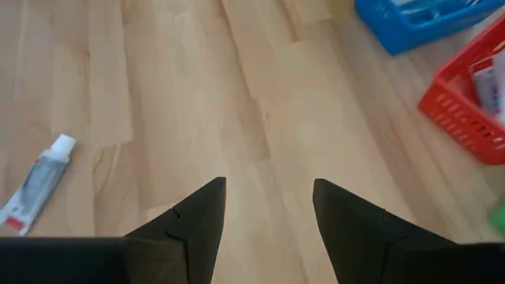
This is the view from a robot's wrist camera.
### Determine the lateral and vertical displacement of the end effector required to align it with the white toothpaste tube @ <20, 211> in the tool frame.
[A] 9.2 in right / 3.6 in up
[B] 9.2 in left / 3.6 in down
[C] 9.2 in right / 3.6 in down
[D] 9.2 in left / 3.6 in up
B

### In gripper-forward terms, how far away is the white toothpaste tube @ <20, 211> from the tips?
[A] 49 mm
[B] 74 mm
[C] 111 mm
C

